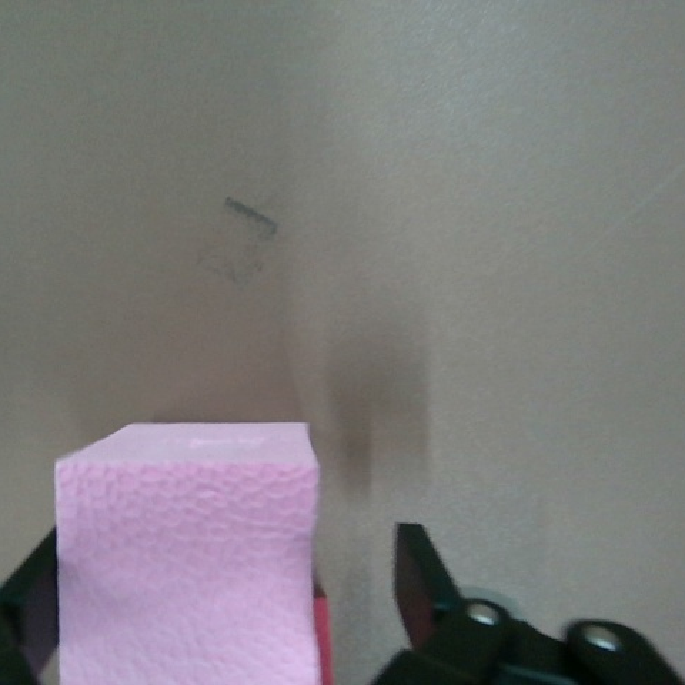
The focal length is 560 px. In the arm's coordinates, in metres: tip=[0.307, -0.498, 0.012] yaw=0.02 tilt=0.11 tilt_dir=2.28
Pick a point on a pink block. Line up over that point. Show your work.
Pink block: at (190, 551)
Spot straight below the gripper: (240, 557)
Gap right in the picture ≈ -0.006 m
Gap up in the picture ≈ 0.016 m
Picture right, in the arm's axes = (cos(yaw), sin(yaw)) = (cos(0.02), sin(0.02)) = (1.000, 0.020)
Picture up, in the arm's axes = (-sin(yaw), cos(yaw)) = (-0.020, 1.000)
Move = gap right * picture right + gap up * picture up = -0.006 * (1.000, 0.020) + 0.016 * (-0.020, 1.000) = (-0.006, 0.016) m
Goal = tip + move = (0.307, -0.498) + (-0.006, 0.016) = (0.301, -0.482) m
Distance to move = sqrt((-0.006)^2 + 0.016^2) = 0.017 m
Already lined up (within 0.02 m)? 0.017 < 0.02, so yes
